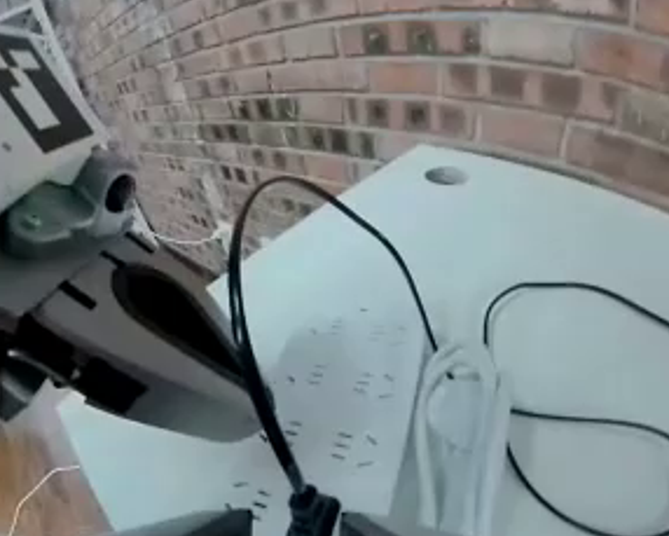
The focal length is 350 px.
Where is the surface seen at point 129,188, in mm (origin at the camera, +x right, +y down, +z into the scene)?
(-88, -38, 141)

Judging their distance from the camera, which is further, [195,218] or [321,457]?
[195,218]

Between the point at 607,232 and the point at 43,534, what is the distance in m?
1.550

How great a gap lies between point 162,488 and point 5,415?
118 mm

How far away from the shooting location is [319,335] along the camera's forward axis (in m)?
0.238

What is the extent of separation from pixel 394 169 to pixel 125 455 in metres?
0.466

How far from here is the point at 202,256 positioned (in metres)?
1.548

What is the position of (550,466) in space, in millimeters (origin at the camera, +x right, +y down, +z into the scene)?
(131, 110, 171)

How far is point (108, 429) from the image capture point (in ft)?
0.742

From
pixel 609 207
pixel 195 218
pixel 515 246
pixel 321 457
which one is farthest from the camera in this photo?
pixel 195 218

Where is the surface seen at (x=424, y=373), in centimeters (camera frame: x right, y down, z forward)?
(5.7, 6.3, 20.9)

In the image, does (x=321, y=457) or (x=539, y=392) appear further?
(x=539, y=392)

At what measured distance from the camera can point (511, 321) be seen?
0.859 feet

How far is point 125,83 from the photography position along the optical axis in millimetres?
1108

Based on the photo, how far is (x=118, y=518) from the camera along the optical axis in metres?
0.169

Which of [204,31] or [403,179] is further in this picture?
[204,31]

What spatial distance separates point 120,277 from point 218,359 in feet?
0.193

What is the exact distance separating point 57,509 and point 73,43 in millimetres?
1820

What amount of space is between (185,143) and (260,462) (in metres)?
1.113

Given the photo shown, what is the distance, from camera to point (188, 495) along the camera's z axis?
0.183 m

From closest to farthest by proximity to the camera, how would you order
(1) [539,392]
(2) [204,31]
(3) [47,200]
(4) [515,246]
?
(3) [47,200] → (1) [539,392] → (4) [515,246] → (2) [204,31]

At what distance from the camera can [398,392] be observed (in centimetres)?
19.2

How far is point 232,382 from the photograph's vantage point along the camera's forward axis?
0.139 metres
